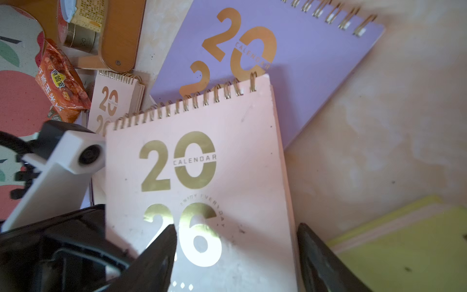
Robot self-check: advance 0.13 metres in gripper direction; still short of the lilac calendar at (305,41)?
No.

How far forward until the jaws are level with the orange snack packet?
0.257 metres.

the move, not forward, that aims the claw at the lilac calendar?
0.042 metres to the right, then 0.094 metres up.

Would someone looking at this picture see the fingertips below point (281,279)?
No.

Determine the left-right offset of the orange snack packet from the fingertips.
0.335 metres to the left.

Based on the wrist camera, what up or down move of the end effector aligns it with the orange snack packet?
0.049 metres up.

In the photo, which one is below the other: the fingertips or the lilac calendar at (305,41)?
The fingertips.

